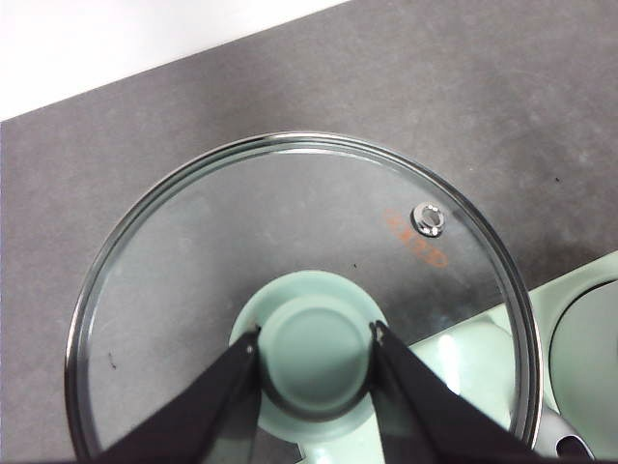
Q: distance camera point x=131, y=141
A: Close to 45.2 centimeters.
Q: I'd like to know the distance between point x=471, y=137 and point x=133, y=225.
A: It comes to 39.1 centimeters.
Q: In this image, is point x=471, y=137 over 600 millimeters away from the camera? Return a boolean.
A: false
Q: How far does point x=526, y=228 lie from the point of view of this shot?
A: Around 42.6 centimeters.
